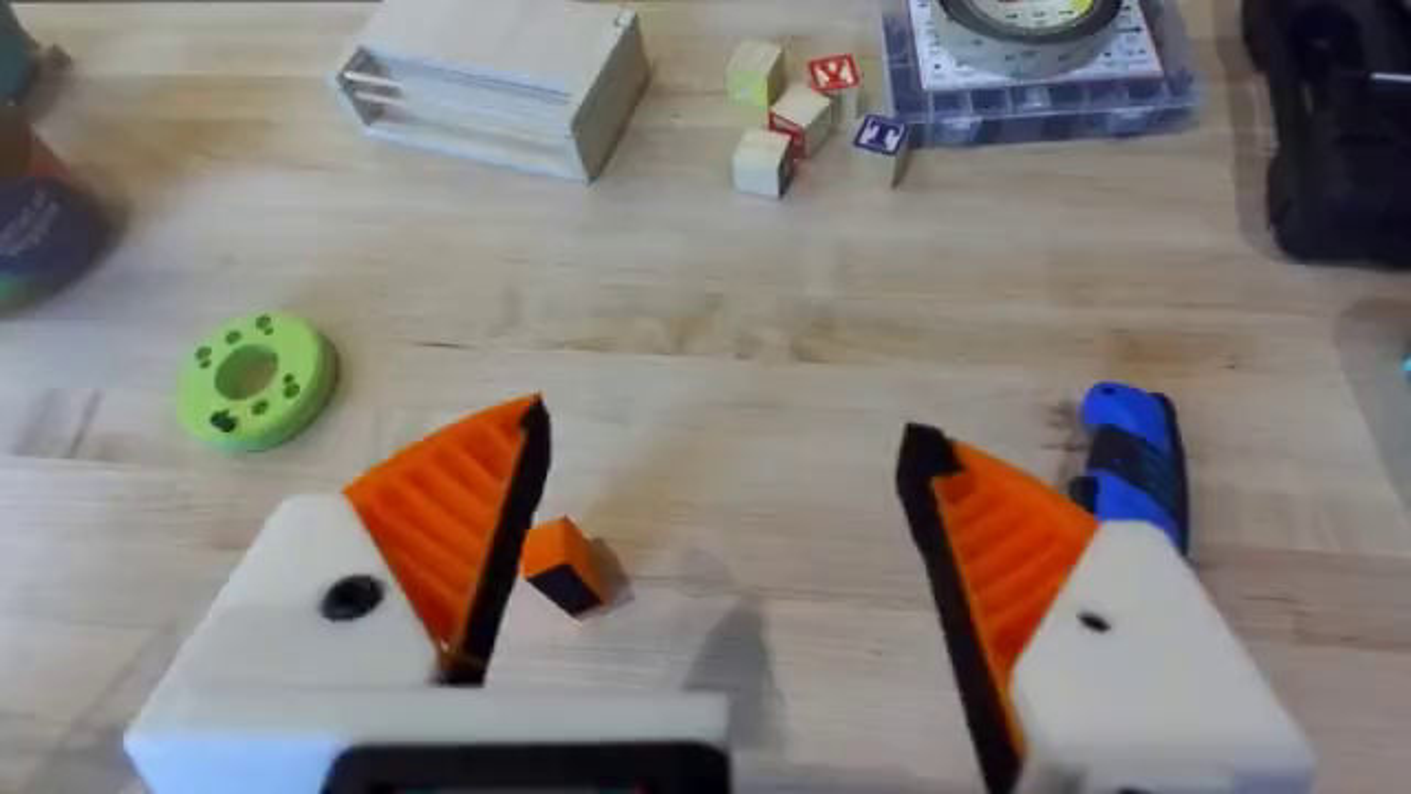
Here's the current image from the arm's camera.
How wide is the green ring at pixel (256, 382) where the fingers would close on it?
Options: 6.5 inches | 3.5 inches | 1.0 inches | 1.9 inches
3.5 inches
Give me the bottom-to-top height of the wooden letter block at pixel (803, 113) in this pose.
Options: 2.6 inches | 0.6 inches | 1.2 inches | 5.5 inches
1.2 inches
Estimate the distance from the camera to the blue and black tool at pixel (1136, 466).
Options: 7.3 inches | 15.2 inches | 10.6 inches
15.2 inches
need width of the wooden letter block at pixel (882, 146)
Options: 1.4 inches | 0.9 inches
1.4 inches
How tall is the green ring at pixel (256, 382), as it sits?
0.8 inches
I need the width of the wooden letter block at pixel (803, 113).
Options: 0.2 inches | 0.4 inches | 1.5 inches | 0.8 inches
1.5 inches
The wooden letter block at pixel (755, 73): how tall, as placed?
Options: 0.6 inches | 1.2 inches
1.2 inches
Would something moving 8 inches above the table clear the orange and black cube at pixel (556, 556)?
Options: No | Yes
Yes
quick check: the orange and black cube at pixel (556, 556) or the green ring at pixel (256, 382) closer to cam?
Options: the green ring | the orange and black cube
the orange and black cube
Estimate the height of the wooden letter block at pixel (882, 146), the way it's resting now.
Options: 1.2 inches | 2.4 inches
1.2 inches
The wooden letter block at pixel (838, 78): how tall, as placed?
1.2 inches
